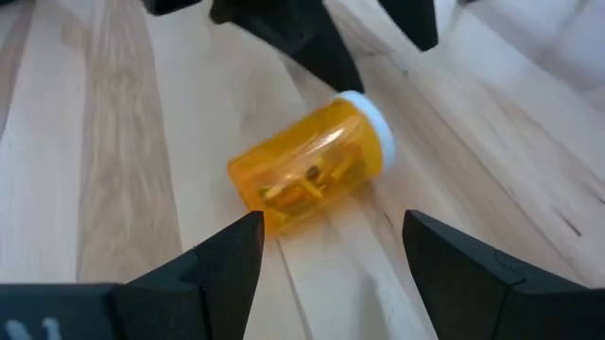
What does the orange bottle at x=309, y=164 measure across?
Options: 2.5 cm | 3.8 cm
3.8 cm
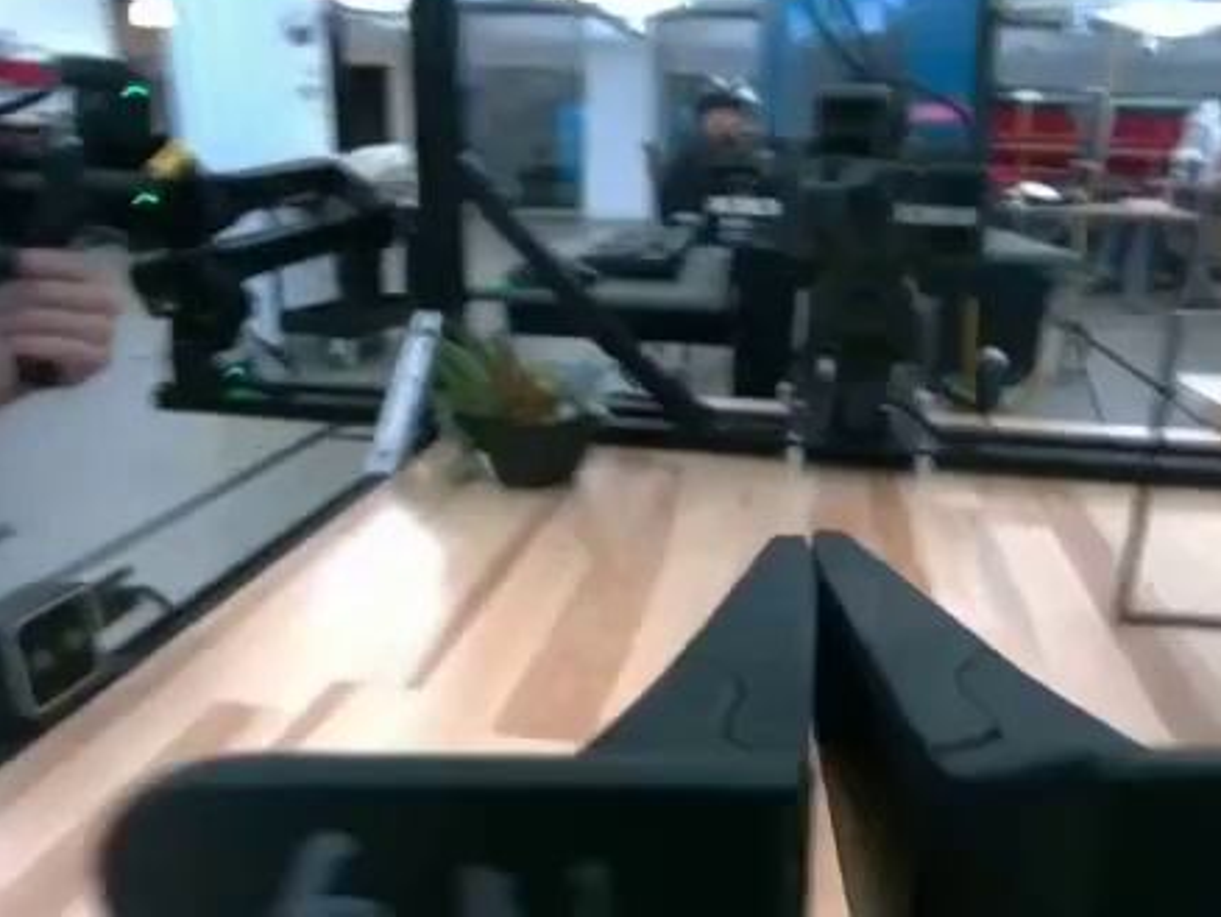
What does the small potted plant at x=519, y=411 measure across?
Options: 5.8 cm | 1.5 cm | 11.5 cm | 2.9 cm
11.5 cm
